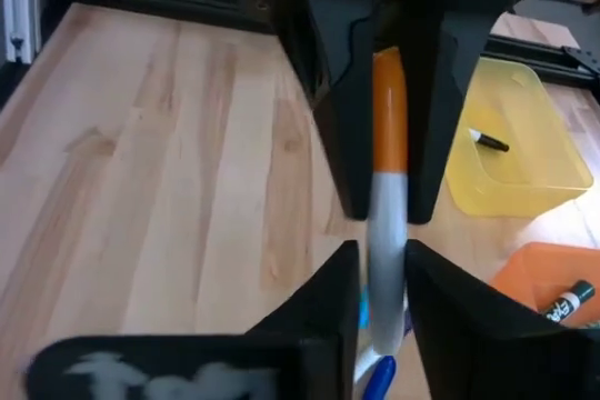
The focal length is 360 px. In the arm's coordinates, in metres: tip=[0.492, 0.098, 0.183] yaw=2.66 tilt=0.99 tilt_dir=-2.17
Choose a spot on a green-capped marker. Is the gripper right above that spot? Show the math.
Green-capped marker: pixel (581, 292)
Spot straight below the gripper: (387, 259)
Offset right in the image ≈ 0.238 m
Offset up in the image ≈ 0.074 m (measured in the arm's xy plane; from this camera angle, the point appears below the landing spot)
Image right, in the arm's axes = (cos(yaw), sin(yaw)) = (cos(2.66), sin(2.66)) = (-0.886, 0.463)
Image up, in the arm's axes = (-sin(yaw), cos(yaw)) = (-0.463, -0.886)
Move = offset right × image right + offset up × image up = 0.238 × (-0.886, 0.463) + 0.074 × (-0.463, -0.886) = (-0.245, 0.045) m
New position = tip + move = (0.492, 0.098) + (-0.245, 0.045) = (0.247, 0.143) m
Length of the move = √((-0.245)² + 0.045²) = 0.249 m
Lined up (within 0.02 m)? 0.249 ≥ 0.02, so no
